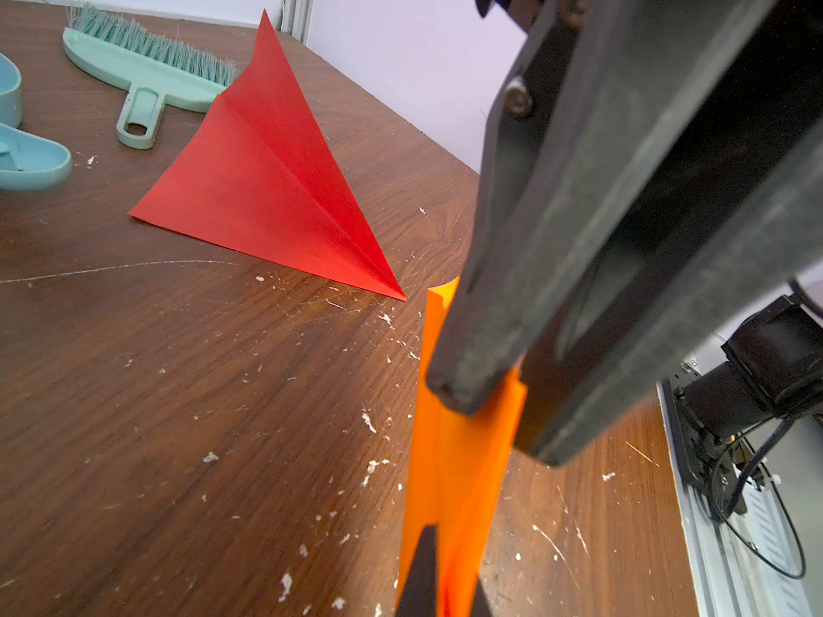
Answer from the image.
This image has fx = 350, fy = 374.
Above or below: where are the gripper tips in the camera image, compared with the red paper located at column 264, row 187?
In the camera image, the gripper tips are below the red paper located at column 264, row 187.
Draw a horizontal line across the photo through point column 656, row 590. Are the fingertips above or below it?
The fingertips appear above point column 656, row 590 in the photo.
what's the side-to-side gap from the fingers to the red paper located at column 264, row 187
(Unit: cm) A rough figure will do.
Should be 15 cm left.
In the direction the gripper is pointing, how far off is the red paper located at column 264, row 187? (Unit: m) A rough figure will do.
0.25 m ahead.
